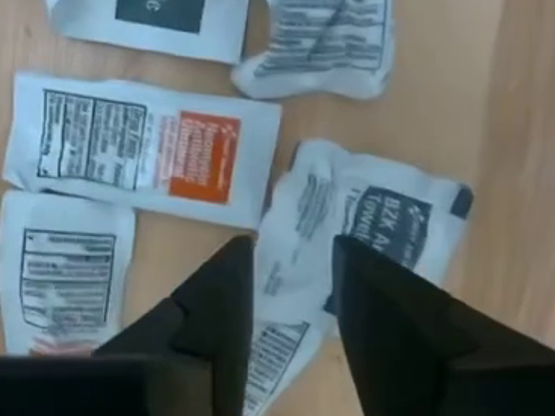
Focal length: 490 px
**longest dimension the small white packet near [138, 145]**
Best guess, 0.061 m.

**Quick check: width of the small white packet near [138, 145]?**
I'd put it at 0.028 m.

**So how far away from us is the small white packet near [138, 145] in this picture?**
0.116 m, roughly.

